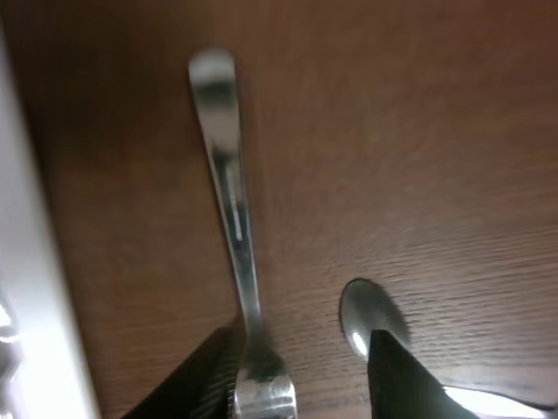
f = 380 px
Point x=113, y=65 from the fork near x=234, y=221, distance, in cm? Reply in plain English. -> The distance from point x=113, y=65 to the fork near x=234, y=221 is 8.0 centimetres.
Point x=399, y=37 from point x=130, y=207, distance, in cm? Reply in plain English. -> The distance from point x=399, y=37 to point x=130, y=207 is 13.5 centimetres.
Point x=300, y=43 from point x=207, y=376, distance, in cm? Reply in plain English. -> The distance from point x=300, y=43 to point x=207, y=376 is 13.3 centimetres.
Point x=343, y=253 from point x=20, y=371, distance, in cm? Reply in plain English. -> The distance from point x=343, y=253 to point x=20, y=371 is 15.3 centimetres.
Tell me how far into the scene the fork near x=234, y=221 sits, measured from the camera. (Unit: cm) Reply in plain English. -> The depth of the fork near x=234, y=221 is 16.7 centimetres.
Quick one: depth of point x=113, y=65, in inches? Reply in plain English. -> Along the camera's viewing axis, point x=113, y=65 is 6.1 inches out.
